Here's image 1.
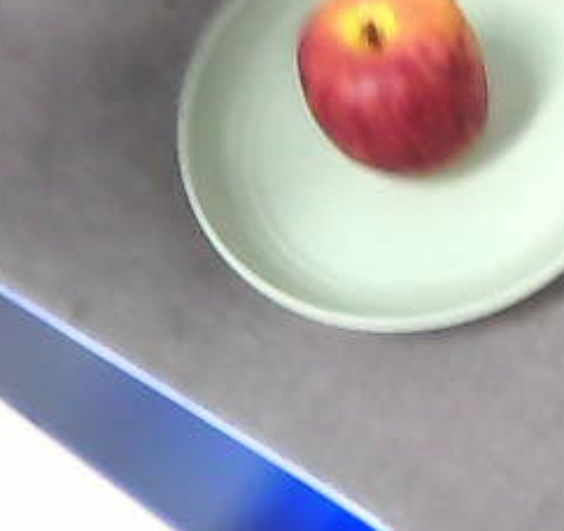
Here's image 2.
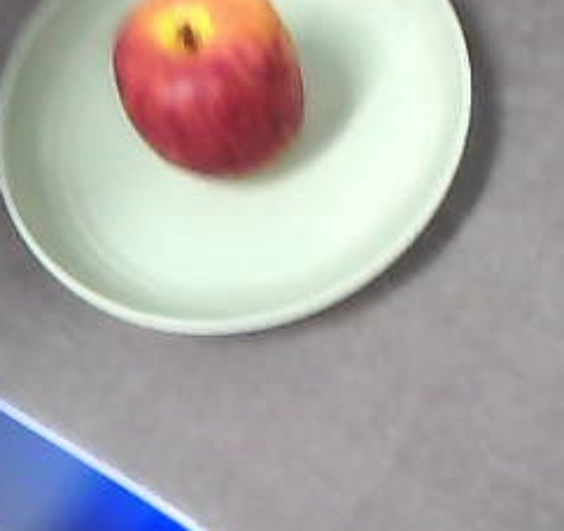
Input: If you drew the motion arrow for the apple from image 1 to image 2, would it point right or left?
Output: left
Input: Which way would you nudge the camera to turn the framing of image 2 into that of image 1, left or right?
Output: left
